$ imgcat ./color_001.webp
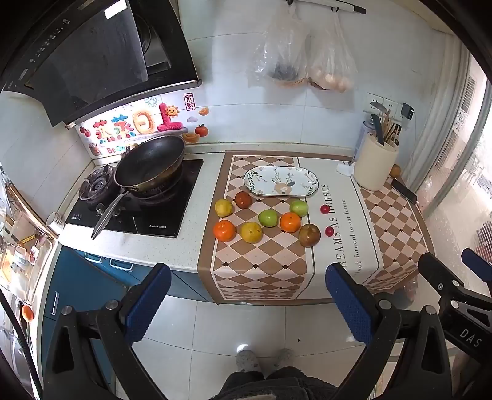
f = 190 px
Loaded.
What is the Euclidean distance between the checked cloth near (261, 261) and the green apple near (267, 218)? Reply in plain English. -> The distance is about 13.0cm.
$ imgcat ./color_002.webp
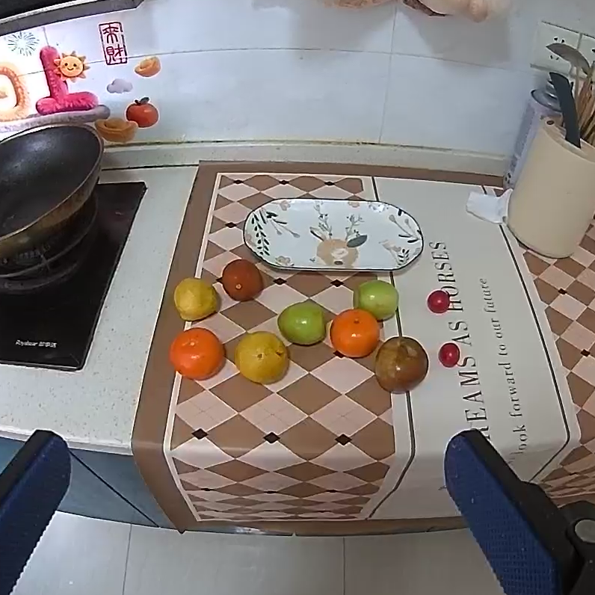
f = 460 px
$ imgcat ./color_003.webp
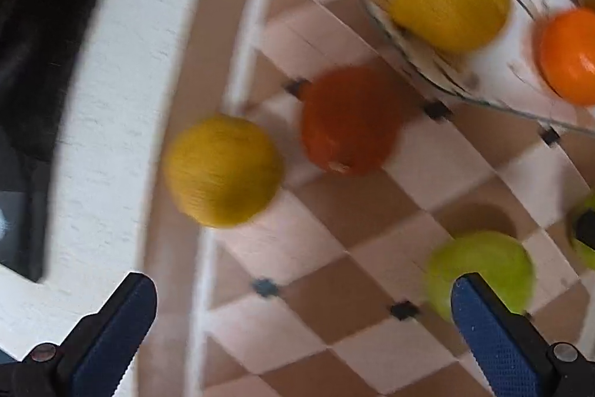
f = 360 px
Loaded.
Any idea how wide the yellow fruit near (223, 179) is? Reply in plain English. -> I'd say 5.8cm.
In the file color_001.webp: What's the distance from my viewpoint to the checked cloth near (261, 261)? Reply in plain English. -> Roughly 51.9cm from the viewpoint.
